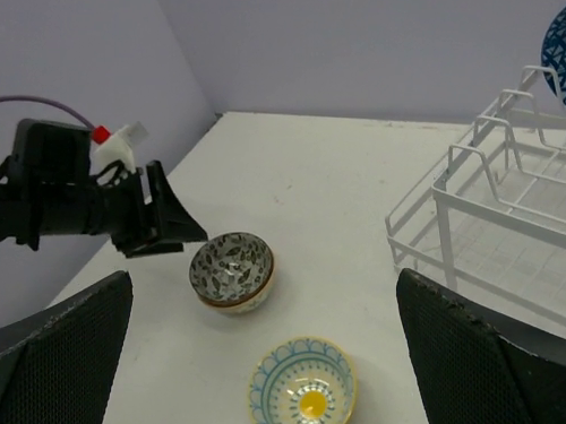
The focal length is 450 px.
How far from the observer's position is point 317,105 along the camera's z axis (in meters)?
0.932

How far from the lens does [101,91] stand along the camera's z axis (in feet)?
2.844

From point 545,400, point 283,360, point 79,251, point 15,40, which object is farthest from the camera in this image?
point 79,251

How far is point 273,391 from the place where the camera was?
0.506 meters

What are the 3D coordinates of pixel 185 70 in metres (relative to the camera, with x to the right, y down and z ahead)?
(-0.229, -0.329, 1.032)

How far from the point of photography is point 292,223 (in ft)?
2.396

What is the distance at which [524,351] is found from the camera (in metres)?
0.086

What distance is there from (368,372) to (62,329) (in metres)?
0.470

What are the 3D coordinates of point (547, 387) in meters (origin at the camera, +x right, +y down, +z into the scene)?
(0.043, 0.029, 0.073)

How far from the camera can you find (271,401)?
500 millimetres

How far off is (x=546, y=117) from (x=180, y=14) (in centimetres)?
72.1

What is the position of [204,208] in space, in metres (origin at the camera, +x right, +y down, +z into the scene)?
(-0.149, -0.006, 0.837)

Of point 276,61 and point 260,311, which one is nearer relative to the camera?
point 260,311

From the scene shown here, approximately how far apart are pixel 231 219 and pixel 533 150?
0.483 meters

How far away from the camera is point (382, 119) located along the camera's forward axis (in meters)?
0.874

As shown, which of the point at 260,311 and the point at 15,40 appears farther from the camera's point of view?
the point at 15,40

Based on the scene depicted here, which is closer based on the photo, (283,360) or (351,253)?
(283,360)

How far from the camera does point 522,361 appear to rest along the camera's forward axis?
8.2 centimetres

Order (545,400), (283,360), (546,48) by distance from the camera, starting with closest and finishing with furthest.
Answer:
(545,400) < (546,48) < (283,360)

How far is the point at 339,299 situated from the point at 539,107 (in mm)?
441

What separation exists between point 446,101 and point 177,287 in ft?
1.817

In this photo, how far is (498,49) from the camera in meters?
0.672

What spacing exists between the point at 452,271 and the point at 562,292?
157 mm
